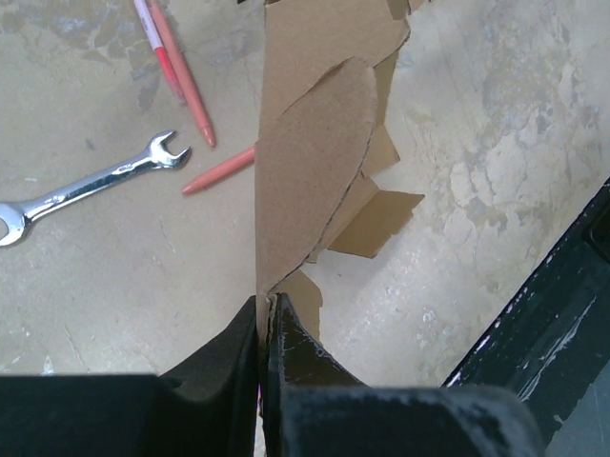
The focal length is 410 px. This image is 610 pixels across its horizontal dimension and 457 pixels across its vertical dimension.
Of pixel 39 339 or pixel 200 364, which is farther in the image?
pixel 39 339

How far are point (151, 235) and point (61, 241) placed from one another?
0.228 feet

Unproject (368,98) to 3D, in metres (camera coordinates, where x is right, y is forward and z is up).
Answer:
(0.019, 0.123, 0.039)

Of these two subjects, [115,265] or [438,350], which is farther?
[438,350]

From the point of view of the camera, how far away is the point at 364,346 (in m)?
0.368

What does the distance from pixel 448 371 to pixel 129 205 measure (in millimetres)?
323

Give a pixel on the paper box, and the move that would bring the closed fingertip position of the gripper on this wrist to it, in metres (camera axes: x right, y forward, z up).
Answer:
(311, 162), offset (0.014, -0.023, 0.046)

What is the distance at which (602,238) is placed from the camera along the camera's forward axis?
1.409ft

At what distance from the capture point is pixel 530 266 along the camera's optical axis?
16.44 inches

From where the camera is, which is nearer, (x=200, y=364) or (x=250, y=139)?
(x=200, y=364)

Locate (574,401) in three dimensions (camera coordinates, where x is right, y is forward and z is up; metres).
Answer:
(0.261, 0.401, -0.168)

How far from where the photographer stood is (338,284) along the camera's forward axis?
0.370 m

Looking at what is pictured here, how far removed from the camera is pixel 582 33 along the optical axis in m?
0.471

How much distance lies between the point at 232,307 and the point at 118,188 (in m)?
0.138

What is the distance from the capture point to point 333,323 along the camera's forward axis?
0.364 meters

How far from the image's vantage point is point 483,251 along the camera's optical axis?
40.7cm

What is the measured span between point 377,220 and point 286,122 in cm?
27.0

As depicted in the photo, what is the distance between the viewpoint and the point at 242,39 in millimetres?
378
